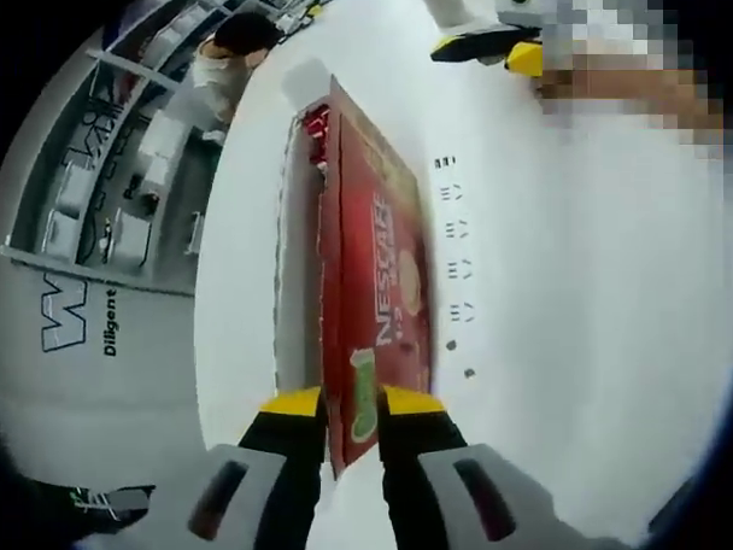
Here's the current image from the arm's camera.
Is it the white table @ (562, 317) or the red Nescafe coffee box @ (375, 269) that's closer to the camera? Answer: the red Nescafe coffee box
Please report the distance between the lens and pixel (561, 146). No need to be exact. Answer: approximately 19 cm
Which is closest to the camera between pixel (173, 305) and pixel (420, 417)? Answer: pixel (420, 417)
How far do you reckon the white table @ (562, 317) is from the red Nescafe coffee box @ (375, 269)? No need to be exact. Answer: approximately 18 cm
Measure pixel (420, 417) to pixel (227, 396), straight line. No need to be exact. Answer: approximately 49 cm
